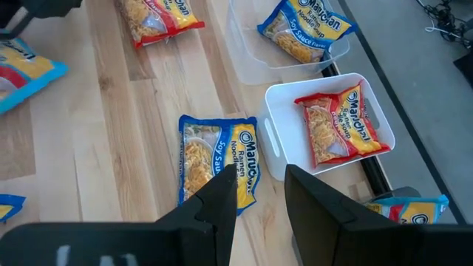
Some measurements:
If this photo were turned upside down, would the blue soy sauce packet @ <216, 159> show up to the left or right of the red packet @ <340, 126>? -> right
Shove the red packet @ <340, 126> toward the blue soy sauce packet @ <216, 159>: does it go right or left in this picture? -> left
